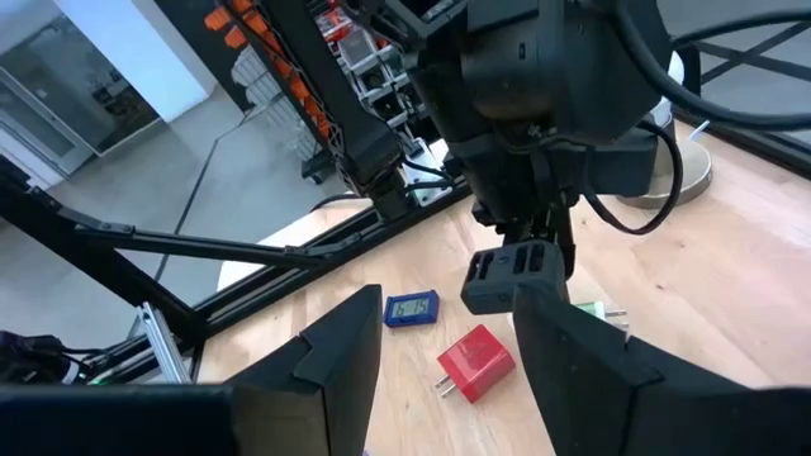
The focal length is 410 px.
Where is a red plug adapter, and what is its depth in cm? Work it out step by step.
Location: (477, 361)
Edges: (451, 346), (488, 389)
Size in pixels = √((488 − 451)² + (389 − 346)²) = 57 px
Actual size ≈ 5.0 cm
Depth = focal length × actual size / size in pixels = 410 × 5.0 / 57 = 36.0 cm
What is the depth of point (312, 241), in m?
0.649
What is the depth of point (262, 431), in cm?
4.1
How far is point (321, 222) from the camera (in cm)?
70.6
